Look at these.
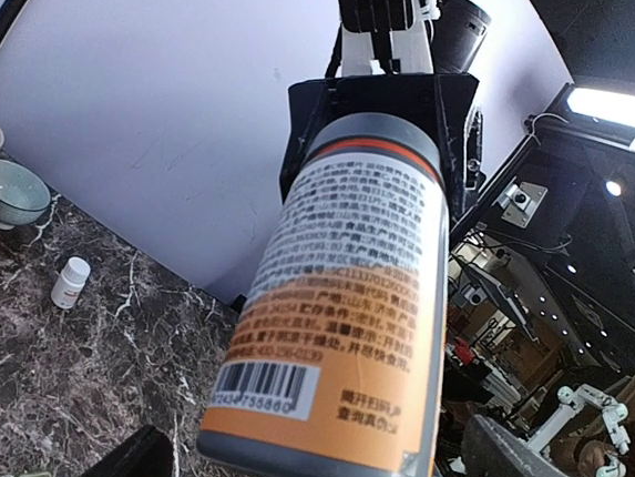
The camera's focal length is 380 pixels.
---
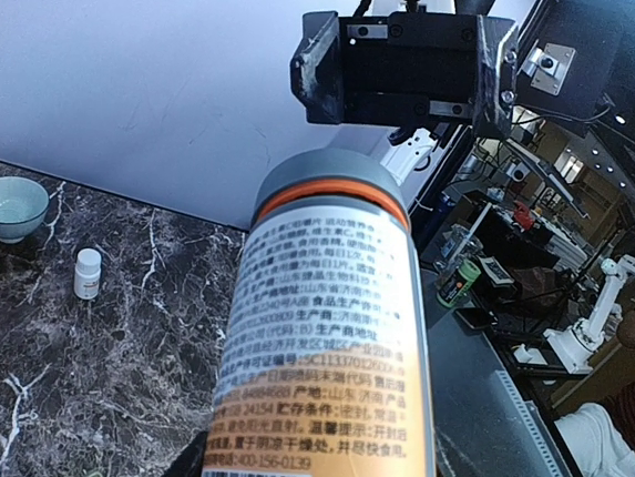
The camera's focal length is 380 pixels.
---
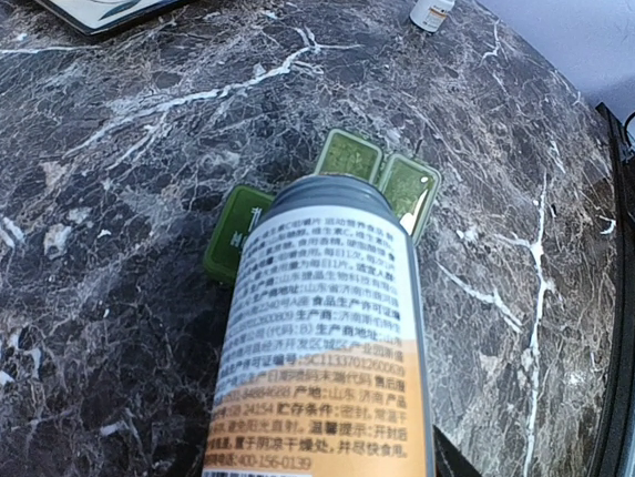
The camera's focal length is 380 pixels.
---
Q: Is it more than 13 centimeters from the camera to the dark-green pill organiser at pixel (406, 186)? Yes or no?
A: Yes
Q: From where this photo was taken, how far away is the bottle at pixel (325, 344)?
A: 7.0 centimeters
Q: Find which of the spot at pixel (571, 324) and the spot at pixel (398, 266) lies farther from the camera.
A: The spot at pixel (571, 324)
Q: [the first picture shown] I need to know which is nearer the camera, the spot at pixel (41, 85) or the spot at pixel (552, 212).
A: The spot at pixel (41, 85)
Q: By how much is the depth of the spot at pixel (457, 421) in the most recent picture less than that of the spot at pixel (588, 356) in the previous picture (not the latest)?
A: 66.4 centimeters
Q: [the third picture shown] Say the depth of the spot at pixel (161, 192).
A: 16.5 centimeters
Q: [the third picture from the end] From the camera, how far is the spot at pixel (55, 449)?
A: 23.4 centimeters
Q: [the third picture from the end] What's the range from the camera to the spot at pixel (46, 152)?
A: 57.2 centimeters
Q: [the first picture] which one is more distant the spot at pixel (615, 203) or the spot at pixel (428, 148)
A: The spot at pixel (615, 203)
